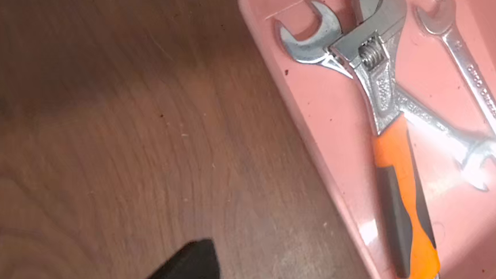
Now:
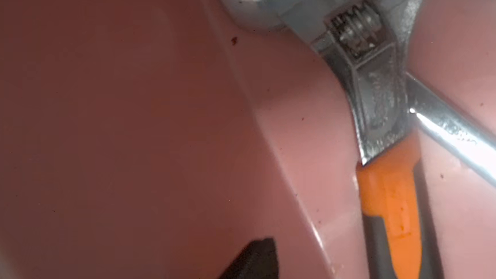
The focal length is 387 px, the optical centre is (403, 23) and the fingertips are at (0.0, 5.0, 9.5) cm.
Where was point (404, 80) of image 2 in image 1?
[394, 83]
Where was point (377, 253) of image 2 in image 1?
[390, 190]
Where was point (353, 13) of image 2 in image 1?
[368, 44]
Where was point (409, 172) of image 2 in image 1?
[404, 137]
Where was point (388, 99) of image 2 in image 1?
[387, 94]
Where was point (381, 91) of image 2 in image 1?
[384, 89]
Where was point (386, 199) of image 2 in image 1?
[394, 154]
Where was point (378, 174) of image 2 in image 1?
[388, 139]
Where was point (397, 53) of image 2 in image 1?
[389, 66]
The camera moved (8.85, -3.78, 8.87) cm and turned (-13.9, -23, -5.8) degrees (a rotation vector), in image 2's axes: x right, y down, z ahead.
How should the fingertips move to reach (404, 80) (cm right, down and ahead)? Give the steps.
In image 1: (394, 83)
Lens distortion: small
With the camera's turn undone = (394, 83) rotated by (13.9, 23, 5.8) degrees = (555, -5)
Disparity in x = 555 − 404 = 151 px
Pixels from centre = 555 − 403 = 152 px
Depth = (focal length × move right − pixels from centre × move ahead) / disparity = (387 × 8.85 − 152 × 8.87) / 151 = (3424.95 − 1348.24) / 151 = 2076.71 / 151 = 13.8 cm
Right of the camera = (x − centre x) × depth / focal length = (404 − 403) × 13.8 / 387 = 0.0 cm
Down from the camera = (y − centre y) × depth / focal length = (80 − 23) × 13.8 / 387 = 2.0 cm
Offset = (right, down, depth) − fingertips = (0.0, 2.0, 13.8) − (0.0, 5.0, 9.5) = (0.0, -3.0, 4.3) cm
Would closing now pinch that exact spot? no
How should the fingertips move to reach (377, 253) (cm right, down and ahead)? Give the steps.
In image 1: (390, 190)
Lens distortion: small
With the camera's turn undone = (390, 190) rotated by (13.9, 23, 5.8) degrees = (535, 99)
Disparity in x = 535 − 377 = 158 px
Pixels from centre = 535 − 403 = 132 px
Depth = (focal length × move right − pixels from centre × move ahead) / disparity = (387 × 8.85 − 132 × 8.87) / 158 = (3424.95 − 1170.84) / 158 = 2254.11 / 158 = 14.3 cm
Right of the camera ≈ -1.0 cm
Down from the camera ≈ 8.0 cm
Offset = (right, down, depth) − fingertips = (-1.0, 8.0, 14.3) − (0.0, 5.0, 9.5) = (-1.0, 3.0, 4.8) cm
Would closing now pinch that exact spot? no
